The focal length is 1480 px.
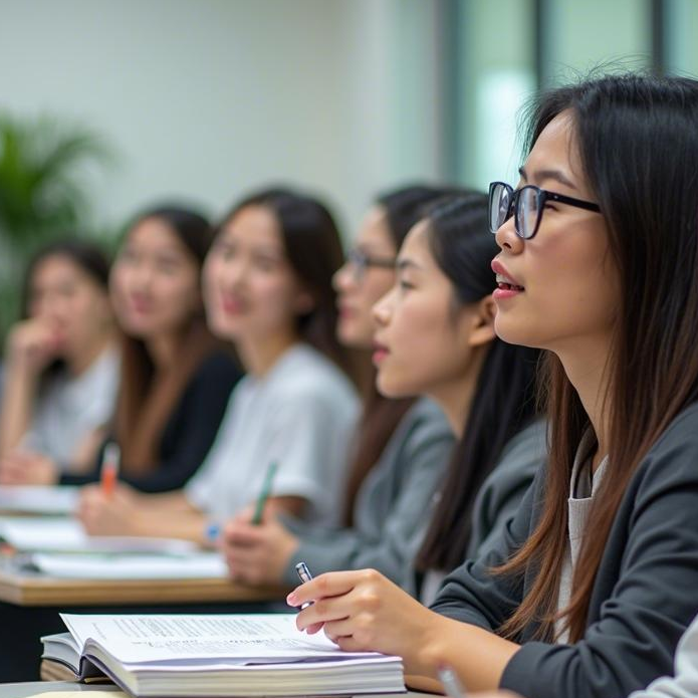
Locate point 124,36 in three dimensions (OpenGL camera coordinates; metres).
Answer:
(-0.96, 1.33, -6.35)

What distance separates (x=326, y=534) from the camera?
262cm

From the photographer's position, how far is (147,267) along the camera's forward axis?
3.96 meters

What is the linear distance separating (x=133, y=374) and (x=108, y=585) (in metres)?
1.85

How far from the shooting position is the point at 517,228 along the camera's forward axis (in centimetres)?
155

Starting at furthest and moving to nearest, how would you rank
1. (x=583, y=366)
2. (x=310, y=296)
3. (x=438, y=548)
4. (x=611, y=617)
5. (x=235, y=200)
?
(x=235, y=200)
(x=310, y=296)
(x=438, y=548)
(x=583, y=366)
(x=611, y=617)

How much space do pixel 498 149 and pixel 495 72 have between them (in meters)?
0.29

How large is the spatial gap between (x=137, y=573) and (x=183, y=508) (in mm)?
1138

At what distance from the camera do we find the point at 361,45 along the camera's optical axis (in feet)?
20.1

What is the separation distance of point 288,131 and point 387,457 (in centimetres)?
409

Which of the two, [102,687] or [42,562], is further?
[42,562]

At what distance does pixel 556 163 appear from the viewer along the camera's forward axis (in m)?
1.54

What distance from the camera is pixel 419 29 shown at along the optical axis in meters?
5.81

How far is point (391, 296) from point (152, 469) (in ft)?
5.56

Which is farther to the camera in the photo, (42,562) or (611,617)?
(42,562)

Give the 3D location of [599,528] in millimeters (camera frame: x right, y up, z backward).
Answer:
(240, -173, -1417)

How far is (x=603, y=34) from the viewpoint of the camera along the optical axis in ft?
16.3

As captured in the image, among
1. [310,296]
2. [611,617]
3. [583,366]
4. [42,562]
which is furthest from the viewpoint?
[310,296]

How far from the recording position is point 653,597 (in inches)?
49.7

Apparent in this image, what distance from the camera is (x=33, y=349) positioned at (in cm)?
473

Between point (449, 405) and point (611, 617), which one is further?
point (449, 405)

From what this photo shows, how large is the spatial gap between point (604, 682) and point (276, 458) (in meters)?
1.91

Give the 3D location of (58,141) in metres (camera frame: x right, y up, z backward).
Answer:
(-1.21, 0.87, -6.22)
